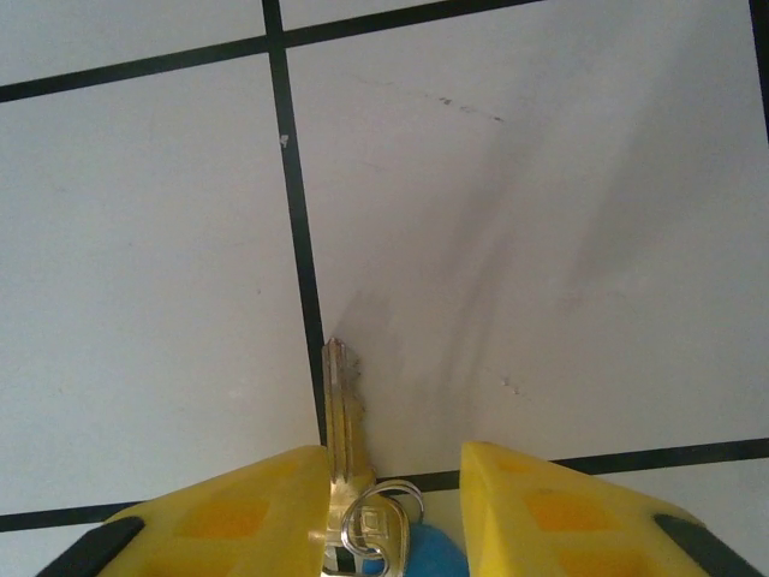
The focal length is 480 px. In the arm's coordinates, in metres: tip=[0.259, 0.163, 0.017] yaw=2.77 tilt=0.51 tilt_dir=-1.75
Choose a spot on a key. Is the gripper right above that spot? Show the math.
Key: at (343, 409)
Spot straight below the gripper: (399, 452)
Error right in the image ~ -0.013 m
Error up in the image ~ 0.010 m
Image right, in the arm's axes = (cos(yaw), sin(yaw)) = (cos(2.77), sin(2.77)) = (-0.932, 0.363)
Image up, in the arm's axes = (-sin(yaw), cos(yaw)) = (-0.363, -0.932)
Move = error right * image right + error up * image up = -0.013 * (-0.932, 0.363) + 0.010 * (-0.363, -0.932) = (0.008, -0.014) m
New position = tip + move = (0.259, 0.163) + (0.008, -0.014) = (0.267, 0.149) m
Distance to move = sqrt(0.008**2 + (-0.014)**2) = 0.016 m
Lined up (within 0.02 m)? 0.016 < 0.02, so yes
